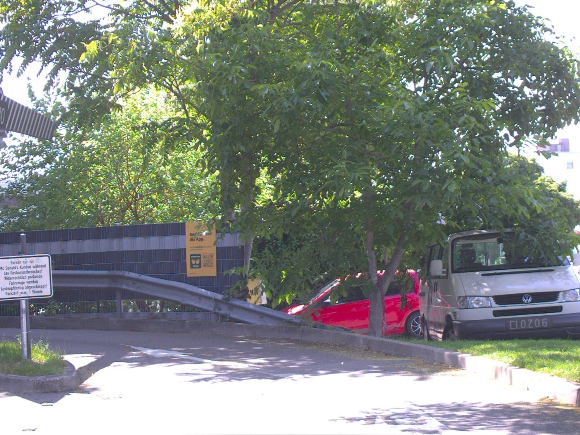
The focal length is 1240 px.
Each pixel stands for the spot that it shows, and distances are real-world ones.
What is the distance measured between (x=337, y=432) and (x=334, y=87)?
7.11m

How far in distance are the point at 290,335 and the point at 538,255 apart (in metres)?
3.49

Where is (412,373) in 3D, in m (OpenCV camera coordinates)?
(1.26, 1.60, 12.83)

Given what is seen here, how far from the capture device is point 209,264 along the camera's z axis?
19.3m

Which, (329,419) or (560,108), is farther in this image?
(560,108)

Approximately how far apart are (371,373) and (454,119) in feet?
15.4

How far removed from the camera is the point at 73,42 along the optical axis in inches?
808

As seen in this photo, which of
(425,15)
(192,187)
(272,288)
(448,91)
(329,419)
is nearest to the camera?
(329,419)

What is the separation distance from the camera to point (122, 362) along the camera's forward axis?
15082 millimetres

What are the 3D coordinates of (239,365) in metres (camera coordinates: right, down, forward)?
(-0.59, 1.69, 14.29)

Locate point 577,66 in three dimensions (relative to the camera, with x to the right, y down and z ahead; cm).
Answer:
(426, -221, 1841)

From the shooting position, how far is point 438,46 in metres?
16.7

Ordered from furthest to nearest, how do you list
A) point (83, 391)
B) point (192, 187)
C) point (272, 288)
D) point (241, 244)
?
point (192, 187) > point (272, 288) > point (241, 244) > point (83, 391)

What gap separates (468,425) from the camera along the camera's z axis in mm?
9531

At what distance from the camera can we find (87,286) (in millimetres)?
20000

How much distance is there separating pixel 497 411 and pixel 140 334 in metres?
9.46

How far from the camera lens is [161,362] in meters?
14.9

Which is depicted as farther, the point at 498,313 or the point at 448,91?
the point at 448,91

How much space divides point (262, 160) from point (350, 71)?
2.66 m

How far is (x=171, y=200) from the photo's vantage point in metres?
29.3

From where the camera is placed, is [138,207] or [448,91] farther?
[138,207]

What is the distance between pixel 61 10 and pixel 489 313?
412 inches

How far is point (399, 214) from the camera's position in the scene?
52.0 ft
